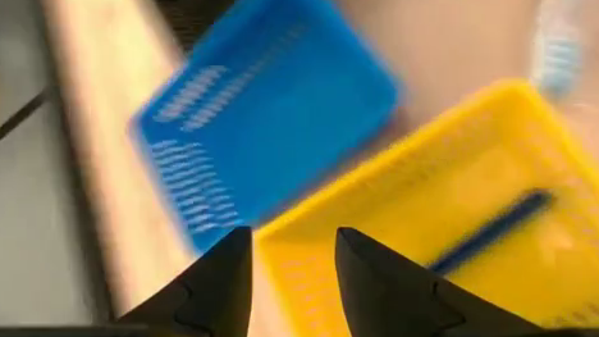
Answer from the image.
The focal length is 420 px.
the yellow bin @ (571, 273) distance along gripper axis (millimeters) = 76
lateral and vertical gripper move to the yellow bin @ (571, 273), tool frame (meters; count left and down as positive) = -0.14, 0.06
